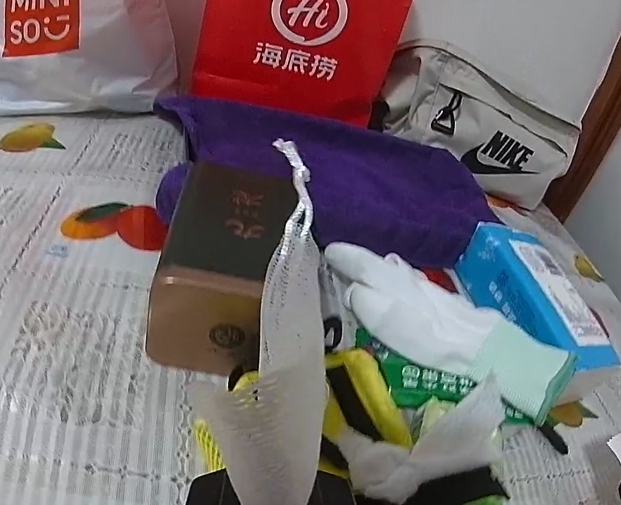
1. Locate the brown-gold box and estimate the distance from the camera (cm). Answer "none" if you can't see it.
(218, 270), 19.7 centimetres
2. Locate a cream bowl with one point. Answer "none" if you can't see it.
none
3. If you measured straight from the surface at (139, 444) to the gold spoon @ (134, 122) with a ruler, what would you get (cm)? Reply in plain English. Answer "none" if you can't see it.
none
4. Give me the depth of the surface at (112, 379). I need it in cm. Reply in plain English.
About 19.8 centimetres from the camera.
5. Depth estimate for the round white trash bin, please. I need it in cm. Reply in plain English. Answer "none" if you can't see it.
none
